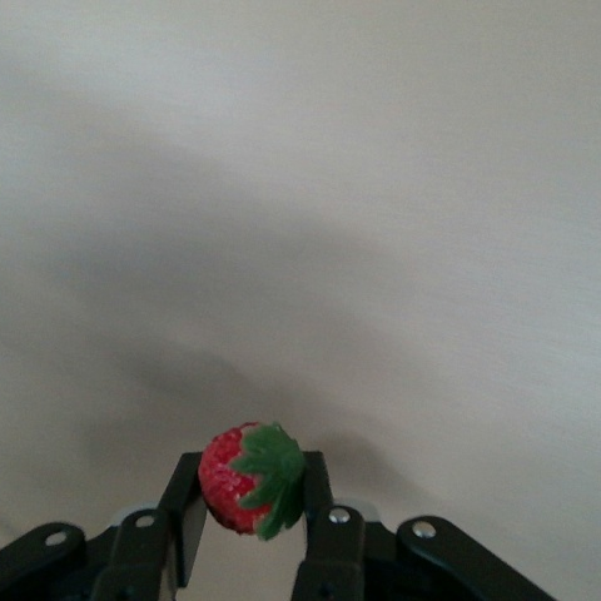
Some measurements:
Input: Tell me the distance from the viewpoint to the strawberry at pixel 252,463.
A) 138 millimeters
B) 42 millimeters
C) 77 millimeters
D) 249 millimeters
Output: A) 138 millimeters
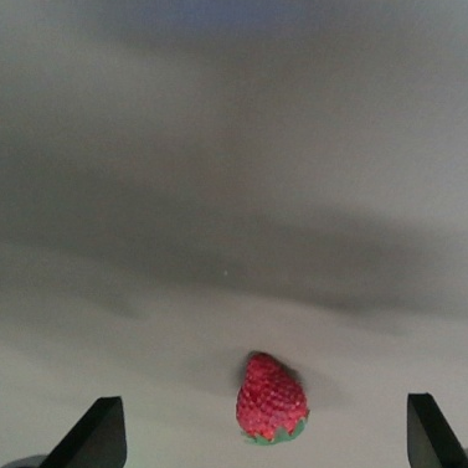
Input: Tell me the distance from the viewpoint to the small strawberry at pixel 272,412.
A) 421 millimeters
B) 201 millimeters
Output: B) 201 millimeters
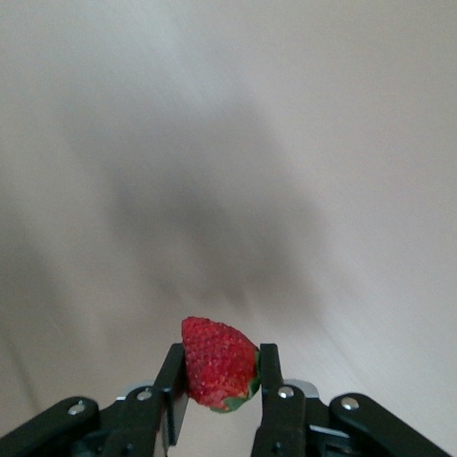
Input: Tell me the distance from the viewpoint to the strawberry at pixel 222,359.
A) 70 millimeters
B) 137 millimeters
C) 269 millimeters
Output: B) 137 millimeters
